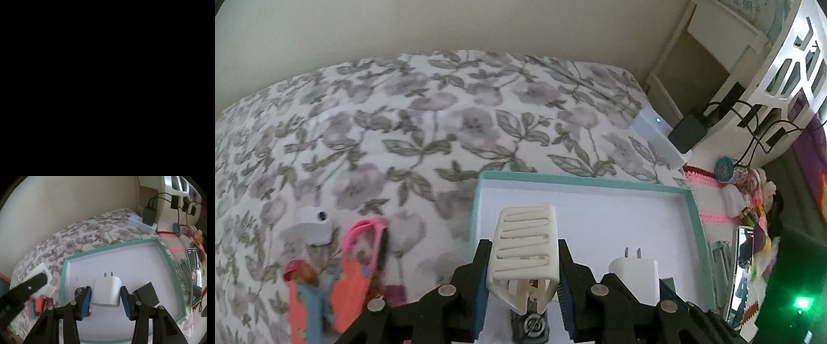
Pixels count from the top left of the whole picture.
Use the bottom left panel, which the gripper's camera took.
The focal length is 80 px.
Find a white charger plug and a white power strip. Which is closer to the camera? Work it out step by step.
White charger plug: pixel (106, 292), depth ≈ 10.3 cm
White power strip: pixel (141, 224), depth ≈ 24.8 cm
Comparison: 10.3 < 24.8
Answer: white charger plug
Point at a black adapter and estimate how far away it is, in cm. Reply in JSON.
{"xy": [146, 297], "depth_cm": 13.3}
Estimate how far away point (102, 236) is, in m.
0.28
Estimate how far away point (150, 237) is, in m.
0.24
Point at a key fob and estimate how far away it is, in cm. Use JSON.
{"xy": [79, 291], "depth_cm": 17.8}
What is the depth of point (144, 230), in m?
0.26
